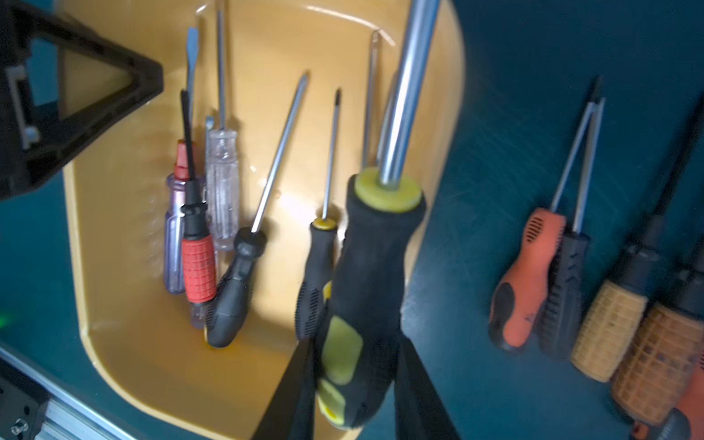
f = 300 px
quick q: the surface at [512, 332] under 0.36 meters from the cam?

yes

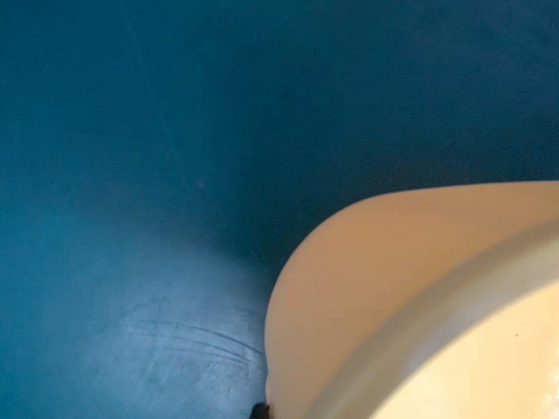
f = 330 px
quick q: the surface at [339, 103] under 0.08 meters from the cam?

no

